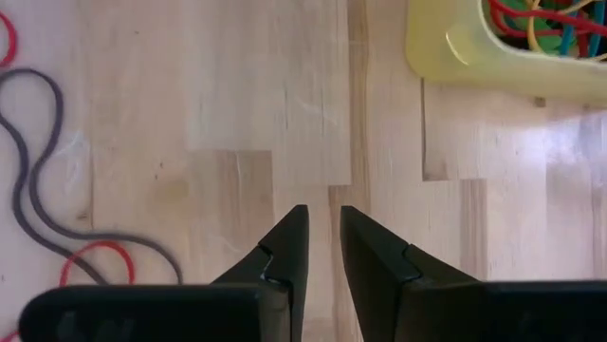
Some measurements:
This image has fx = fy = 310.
> What's the range from the camera to pixel (402, 247) (centimetres)?
7.6cm
> What's the camera depth reading for pixel (205, 130) (centimetres)?
15.8cm
> Let me know the depth of pixel (188, 122). Use centimetres.
15.6cm
